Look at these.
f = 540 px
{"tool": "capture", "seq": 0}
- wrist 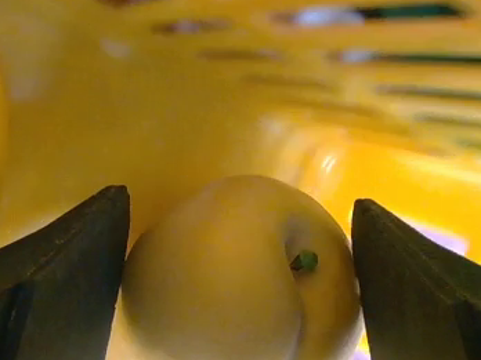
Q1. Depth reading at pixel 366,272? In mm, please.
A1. 129 mm.

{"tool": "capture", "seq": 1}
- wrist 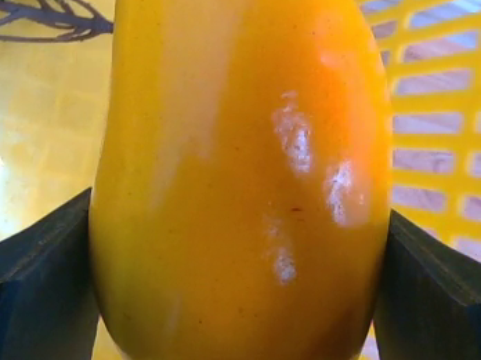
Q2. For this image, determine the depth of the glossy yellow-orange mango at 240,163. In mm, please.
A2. Depth: 95 mm.

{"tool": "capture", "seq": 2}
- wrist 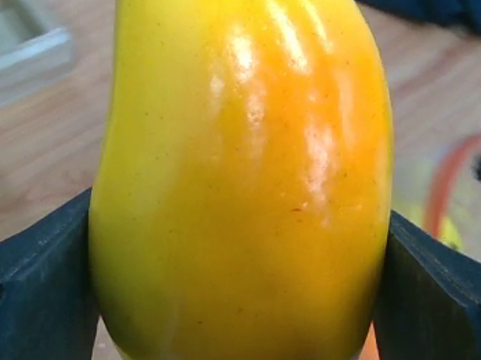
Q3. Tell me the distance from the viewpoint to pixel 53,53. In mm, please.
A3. Its depth is about 467 mm.

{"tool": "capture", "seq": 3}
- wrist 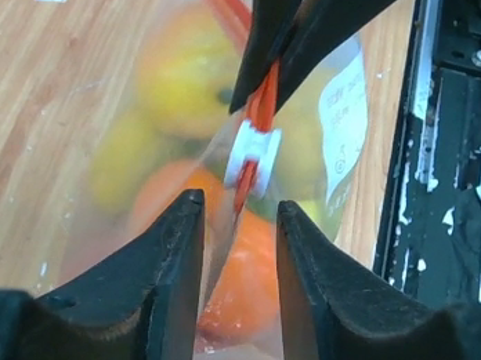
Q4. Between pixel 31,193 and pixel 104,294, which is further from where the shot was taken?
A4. Pixel 31,193 lies farther out.

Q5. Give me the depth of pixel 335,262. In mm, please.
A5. Maybe 97 mm.

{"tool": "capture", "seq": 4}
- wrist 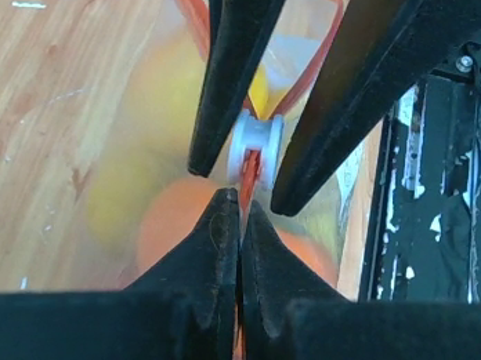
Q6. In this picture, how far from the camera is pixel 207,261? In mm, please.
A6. About 96 mm.

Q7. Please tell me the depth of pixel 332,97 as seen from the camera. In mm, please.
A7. I'd say 97 mm.

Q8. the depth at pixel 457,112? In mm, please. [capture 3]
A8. That's 424 mm.

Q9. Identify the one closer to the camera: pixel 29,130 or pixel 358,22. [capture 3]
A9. That would be pixel 358,22.

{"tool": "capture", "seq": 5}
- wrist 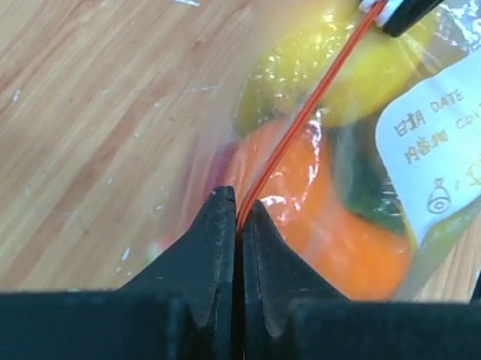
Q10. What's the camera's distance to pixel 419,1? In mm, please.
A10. Estimated at 153 mm.

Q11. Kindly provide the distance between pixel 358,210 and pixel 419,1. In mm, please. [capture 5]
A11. It comes to 70 mm.

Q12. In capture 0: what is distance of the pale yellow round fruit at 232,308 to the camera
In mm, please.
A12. 116 mm.

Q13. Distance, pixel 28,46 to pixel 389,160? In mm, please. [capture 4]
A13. That's roughly 287 mm.

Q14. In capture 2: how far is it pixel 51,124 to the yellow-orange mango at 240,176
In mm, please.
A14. I get 431 mm.

